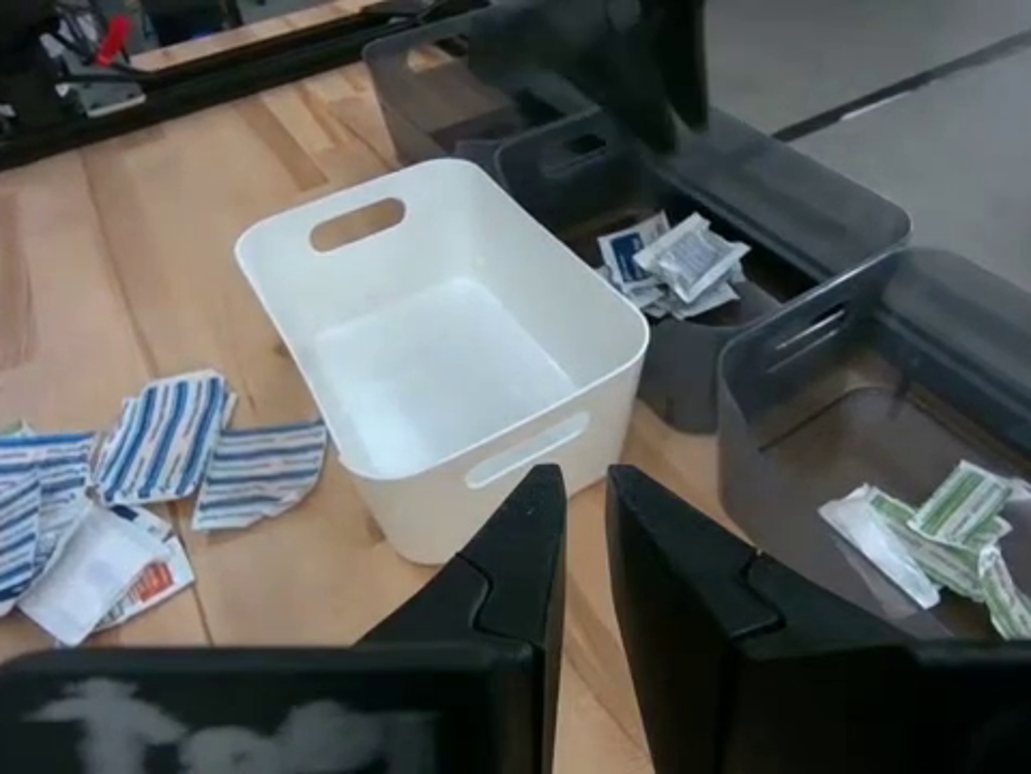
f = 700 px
Should a rope on the dark bin seen at (916,373) be pulled leftwards to centre it in the frame?
Options: no | yes
-> yes
Is the dark bin seen at (916,373) closer to the left or right edge of the photo?
Options: left | right
-> right
